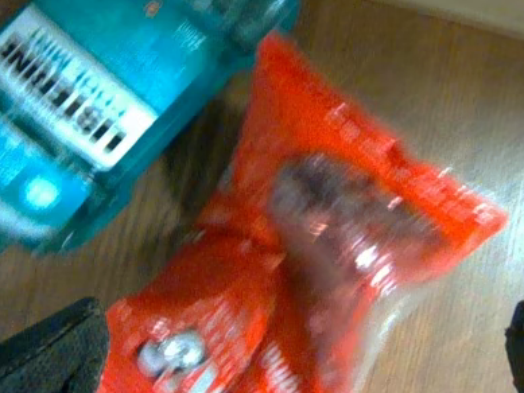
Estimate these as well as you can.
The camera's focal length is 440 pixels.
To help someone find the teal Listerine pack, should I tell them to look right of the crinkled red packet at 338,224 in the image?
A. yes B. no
B
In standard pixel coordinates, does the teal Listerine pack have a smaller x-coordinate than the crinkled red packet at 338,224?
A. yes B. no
A
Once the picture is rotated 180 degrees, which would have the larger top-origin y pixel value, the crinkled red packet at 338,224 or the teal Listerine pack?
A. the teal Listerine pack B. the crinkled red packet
A
